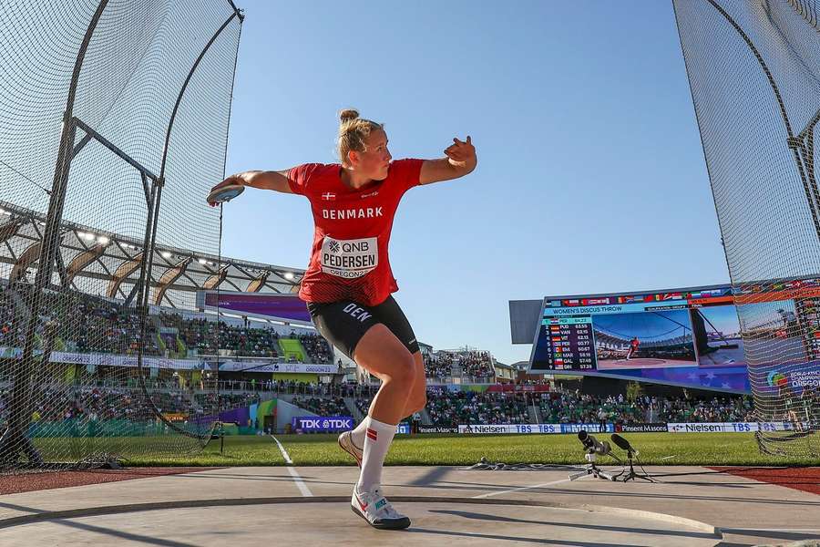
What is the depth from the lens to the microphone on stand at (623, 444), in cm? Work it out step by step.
Edges: (611, 434), (636, 454)
Physical span parallel to the image plane ~ 34.4 cm
Span in the image = sqrt((636 - 611)**2 + (454 - 434)**2) = 32 px
Focal length ~ 570 px
Distance from the camera = focal length * physical span / span in the image = 570 * 34.4 / 32 = 612.8 cm
